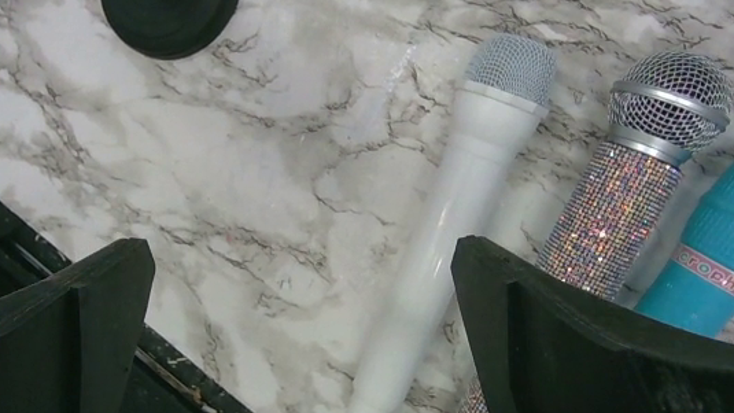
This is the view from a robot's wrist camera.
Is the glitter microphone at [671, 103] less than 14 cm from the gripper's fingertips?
no
